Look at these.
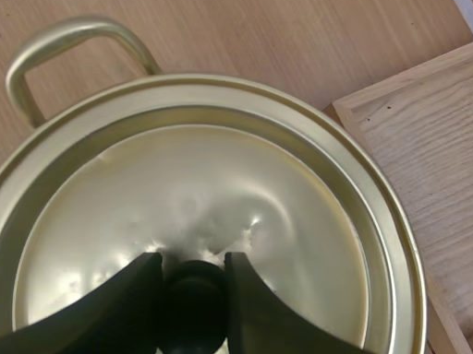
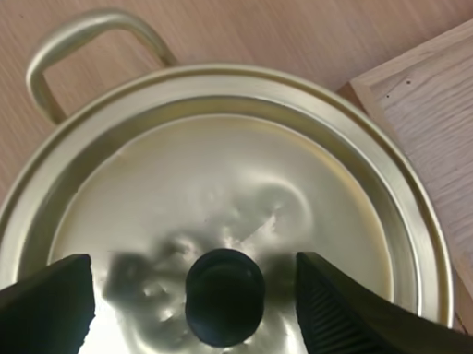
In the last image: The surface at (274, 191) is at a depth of 13.7 cm.
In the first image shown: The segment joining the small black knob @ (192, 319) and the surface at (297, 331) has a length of 5.3 cm.
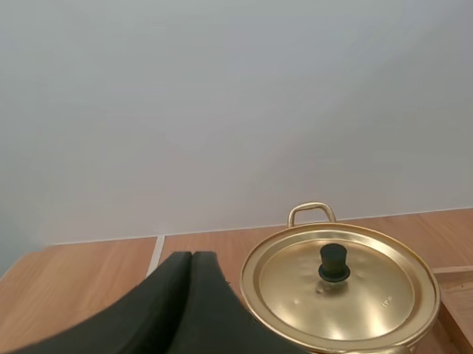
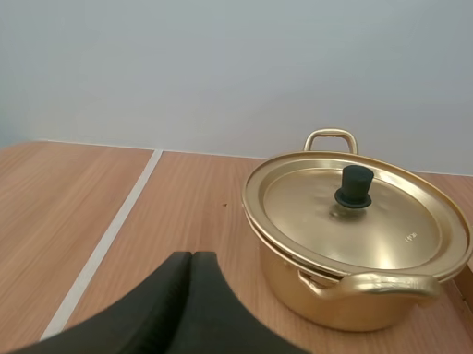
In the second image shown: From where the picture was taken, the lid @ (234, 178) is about 13.8 cm away.
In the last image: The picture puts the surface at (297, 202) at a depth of 27.8 cm.
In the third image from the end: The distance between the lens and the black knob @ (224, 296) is 10.5 cm.
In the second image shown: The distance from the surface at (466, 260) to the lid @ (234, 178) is 13.7 cm.
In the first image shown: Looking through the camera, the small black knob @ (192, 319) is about 11.4 cm away.
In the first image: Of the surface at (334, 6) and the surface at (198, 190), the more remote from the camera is the surface at (334, 6).
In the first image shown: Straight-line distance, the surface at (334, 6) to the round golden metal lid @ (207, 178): 16.3 cm.
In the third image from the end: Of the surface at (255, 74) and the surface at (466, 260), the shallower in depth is the surface at (255, 74).
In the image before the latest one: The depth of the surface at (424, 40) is 42.8 cm.
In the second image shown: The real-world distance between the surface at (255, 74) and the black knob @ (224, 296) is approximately 8.3 cm.
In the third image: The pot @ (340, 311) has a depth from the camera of 28.6 cm.
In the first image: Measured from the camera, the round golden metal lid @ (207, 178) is 13.9 cm away.
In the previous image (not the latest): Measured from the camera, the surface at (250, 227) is 54.2 cm away.
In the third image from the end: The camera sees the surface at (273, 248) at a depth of 13.2 cm.
